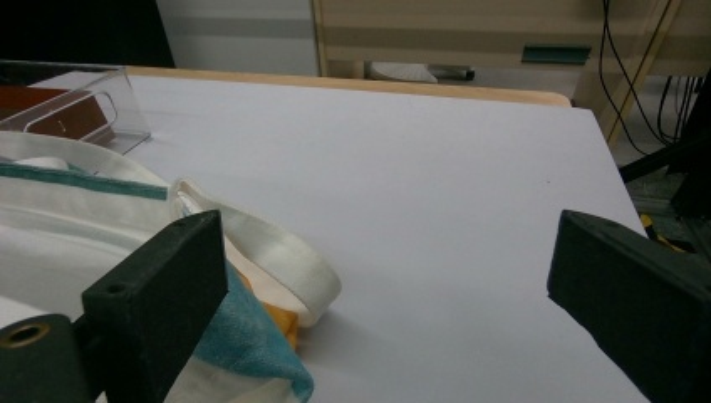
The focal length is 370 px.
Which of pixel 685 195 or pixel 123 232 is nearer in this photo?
pixel 123 232

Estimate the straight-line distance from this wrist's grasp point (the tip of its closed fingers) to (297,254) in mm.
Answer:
80

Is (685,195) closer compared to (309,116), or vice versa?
(309,116)

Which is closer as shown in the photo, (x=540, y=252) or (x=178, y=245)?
(x=178, y=245)

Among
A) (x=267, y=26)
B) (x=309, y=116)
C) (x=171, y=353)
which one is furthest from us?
(x=267, y=26)

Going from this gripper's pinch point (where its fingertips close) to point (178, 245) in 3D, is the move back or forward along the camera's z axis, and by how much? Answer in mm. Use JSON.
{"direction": "back", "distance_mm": 36}

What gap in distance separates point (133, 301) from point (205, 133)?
38.1 cm

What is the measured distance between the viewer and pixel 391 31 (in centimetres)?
137.0

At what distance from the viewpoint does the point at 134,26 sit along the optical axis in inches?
51.58

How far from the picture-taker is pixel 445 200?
0.290m

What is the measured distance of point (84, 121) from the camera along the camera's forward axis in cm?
33.3

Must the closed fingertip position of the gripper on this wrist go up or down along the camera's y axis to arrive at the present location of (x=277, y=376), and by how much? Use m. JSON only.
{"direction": "down", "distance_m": 0.052}

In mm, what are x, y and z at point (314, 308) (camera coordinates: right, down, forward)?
(-20, 52, 179)

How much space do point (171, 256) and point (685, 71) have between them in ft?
5.433

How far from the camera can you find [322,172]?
1.085 ft

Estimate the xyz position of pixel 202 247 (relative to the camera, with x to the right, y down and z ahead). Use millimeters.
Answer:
(-36, 11, 85)

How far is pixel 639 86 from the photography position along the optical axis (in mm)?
1236

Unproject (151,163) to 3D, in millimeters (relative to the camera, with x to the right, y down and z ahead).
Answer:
(-201, -37, 359)

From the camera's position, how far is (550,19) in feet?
3.935

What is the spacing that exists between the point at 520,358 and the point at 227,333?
0.497 feet

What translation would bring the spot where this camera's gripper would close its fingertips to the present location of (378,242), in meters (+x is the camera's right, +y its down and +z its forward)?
(0.007, 0.023, 0.144)

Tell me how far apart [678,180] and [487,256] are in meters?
1.505

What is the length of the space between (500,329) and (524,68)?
136.0 cm

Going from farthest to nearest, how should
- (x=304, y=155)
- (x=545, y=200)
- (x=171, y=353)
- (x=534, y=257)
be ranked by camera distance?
(x=304, y=155)
(x=545, y=200)
(x=534, y=257)
(x=171, y=353)

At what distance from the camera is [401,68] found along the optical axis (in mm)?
1935

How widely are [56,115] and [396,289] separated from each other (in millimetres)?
316

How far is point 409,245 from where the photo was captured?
25.2 centimetres
